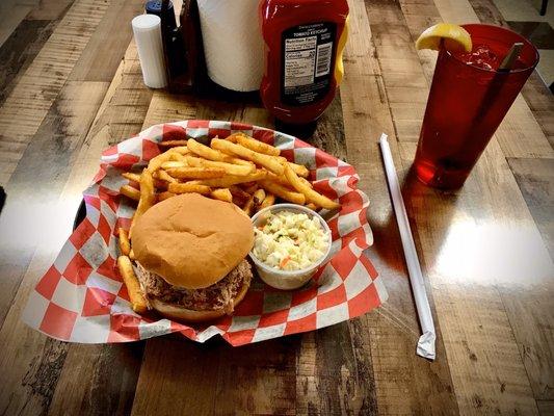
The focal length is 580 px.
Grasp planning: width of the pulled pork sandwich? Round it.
~4 in
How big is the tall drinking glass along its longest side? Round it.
~6 in
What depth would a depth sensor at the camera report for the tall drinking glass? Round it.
~21 in
